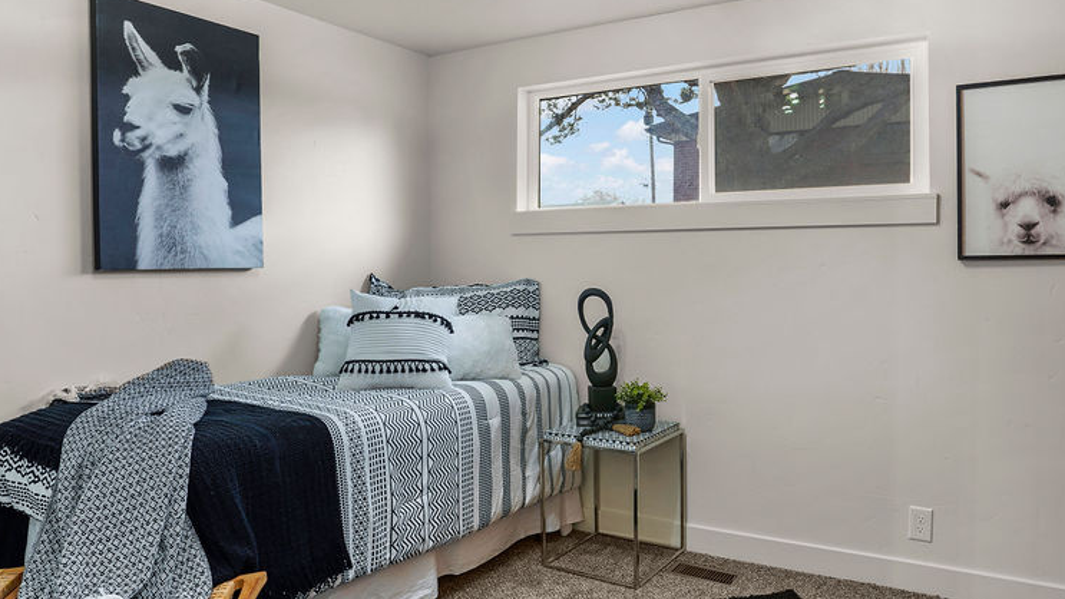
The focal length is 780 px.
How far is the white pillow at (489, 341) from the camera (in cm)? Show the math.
Edge pixels: (448, 355), (518, 355)
True size ≈ 28.7 cm
Size in pixels = 518 - 448 = 70 px
Distance from the camera = focal length × true size / size in pixels = 780 × 28.7 / 70 = 319.8 cm
